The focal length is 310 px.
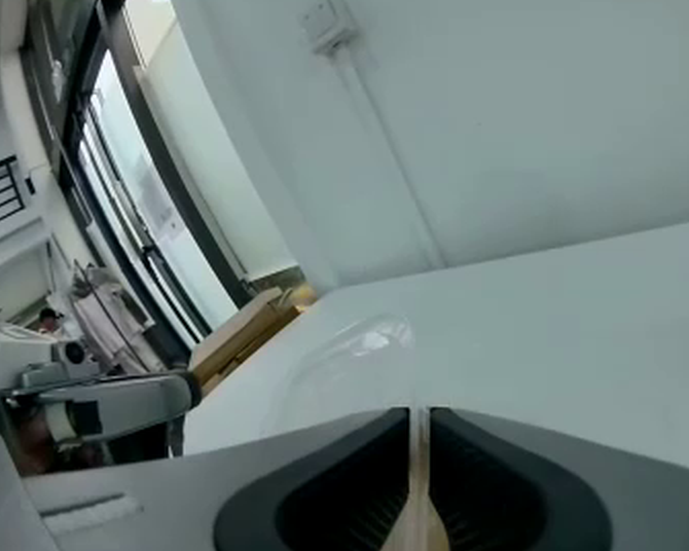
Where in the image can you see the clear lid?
[356, 338]

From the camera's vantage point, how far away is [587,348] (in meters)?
0.230

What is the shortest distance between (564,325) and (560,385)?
7.9 cm

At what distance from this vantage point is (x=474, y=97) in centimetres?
42.0

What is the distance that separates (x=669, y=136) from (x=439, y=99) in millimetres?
377

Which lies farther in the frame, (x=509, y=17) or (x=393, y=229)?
(x=393, y=229)

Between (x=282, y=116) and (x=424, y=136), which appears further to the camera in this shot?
(x=282, y=116)

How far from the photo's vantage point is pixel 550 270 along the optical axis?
0.359 metres

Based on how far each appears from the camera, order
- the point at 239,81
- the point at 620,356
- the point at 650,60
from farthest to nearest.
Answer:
the point at 239,81
the point at 650,60
the point at 620,356

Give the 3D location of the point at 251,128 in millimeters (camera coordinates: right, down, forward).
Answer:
(-226, -337, 692)

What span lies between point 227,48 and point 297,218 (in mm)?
443

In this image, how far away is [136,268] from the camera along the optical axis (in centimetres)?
237.1

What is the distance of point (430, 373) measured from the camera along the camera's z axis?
34.0 centimetres

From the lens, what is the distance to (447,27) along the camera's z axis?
38.6 centimetres

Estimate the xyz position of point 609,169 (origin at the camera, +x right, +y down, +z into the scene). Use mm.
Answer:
(401, -164, 350)

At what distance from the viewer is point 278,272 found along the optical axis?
4.871 ft

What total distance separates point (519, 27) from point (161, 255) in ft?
7.427

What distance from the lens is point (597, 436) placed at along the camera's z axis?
164 mm
